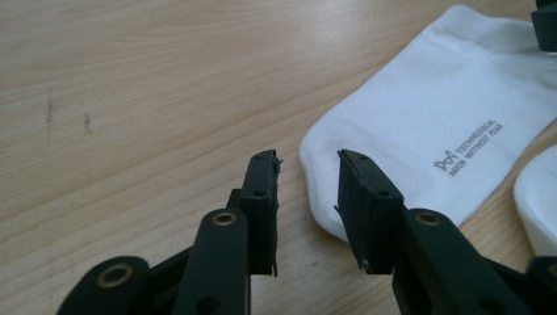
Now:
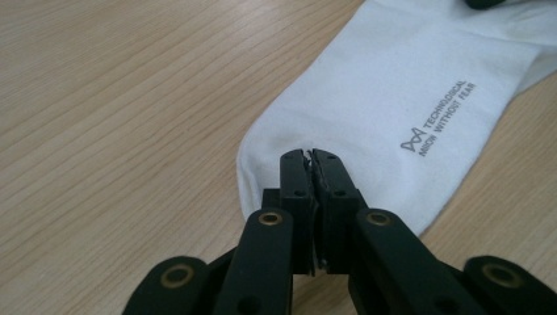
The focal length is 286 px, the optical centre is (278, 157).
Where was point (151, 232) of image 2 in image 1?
hidden
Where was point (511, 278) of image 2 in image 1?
on the gripper
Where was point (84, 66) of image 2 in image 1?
[323, 66]
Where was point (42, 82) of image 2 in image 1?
[284, 73]
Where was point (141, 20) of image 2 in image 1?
[374, 34]
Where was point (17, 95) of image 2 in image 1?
[263, 80]
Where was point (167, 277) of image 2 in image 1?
on the gripper
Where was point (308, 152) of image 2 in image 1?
moved
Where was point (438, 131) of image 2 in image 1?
moved
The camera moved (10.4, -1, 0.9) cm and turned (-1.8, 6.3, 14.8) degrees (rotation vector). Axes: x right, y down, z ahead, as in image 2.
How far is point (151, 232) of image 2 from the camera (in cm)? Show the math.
Same point in image 1: hidden, so can't triangulate
Depth ~ 11.7 cm
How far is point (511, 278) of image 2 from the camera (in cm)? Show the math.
Same point in image 1: it moves with the camera, so can't triangulate
Depth ~ 5.2 cm
